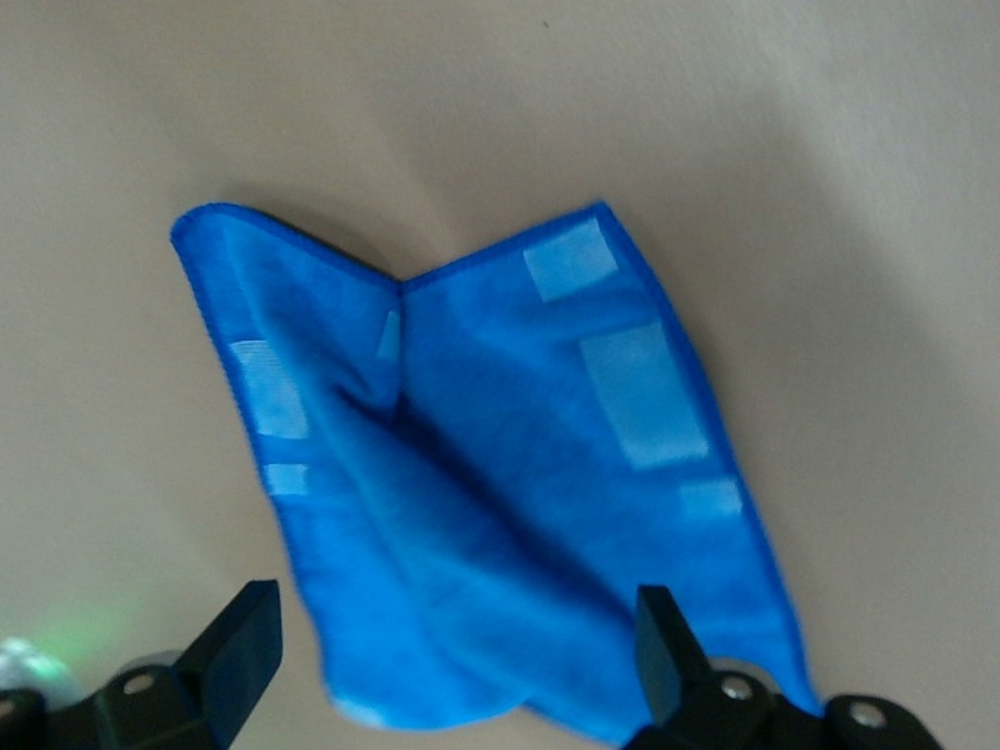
What is the vertical displacement of the bright blue towel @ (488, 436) from the gripper axis in the gripper's own frame? up: 2.5 cm
The bright blue towel: still ahead of the fingertips after they advance 6.3 cm in the direction they face? yes
Relative to my fingertips, how far to the side is the bright blue towel? right: 0.5 cm
